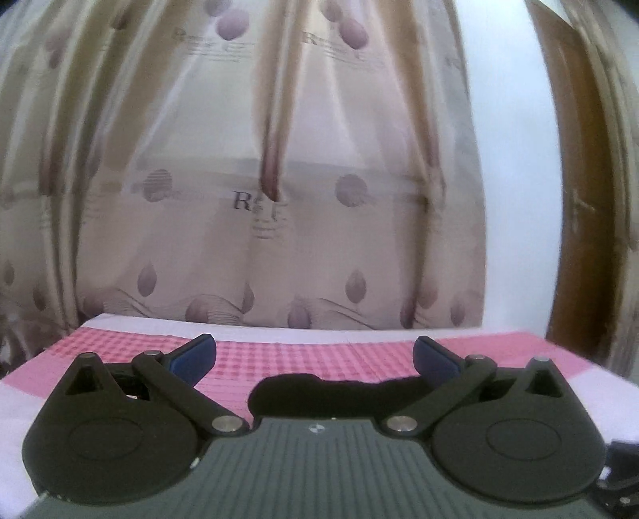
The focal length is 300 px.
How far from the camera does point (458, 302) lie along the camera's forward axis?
765mm

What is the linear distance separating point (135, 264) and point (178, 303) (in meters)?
0.150

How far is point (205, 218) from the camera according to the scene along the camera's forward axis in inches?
26.04

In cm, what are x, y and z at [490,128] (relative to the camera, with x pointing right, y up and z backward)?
(53.7, 42.4, -72.5)

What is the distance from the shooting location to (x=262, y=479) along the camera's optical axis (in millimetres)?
43

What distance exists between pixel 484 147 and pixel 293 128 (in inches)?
22.06

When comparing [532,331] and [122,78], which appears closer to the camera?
[122,78]

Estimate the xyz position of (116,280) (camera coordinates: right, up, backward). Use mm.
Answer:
(-512, -38, -627)

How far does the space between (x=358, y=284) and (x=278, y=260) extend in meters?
0.204

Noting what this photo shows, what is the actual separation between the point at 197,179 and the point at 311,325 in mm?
456

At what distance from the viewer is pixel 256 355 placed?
1.746 ft

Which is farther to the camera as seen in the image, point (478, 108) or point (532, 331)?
point (532, 331)

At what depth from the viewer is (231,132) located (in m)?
0.651

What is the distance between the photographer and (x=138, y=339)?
0.533 meters

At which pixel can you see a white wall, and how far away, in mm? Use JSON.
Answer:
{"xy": [516, 179], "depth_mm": 756}

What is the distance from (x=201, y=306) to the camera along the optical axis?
0.673 meters

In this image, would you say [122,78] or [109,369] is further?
[122,78]

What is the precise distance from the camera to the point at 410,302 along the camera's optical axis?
2.446 feet

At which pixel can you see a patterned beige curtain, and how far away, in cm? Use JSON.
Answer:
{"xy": [280, 179], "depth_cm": 66.3}
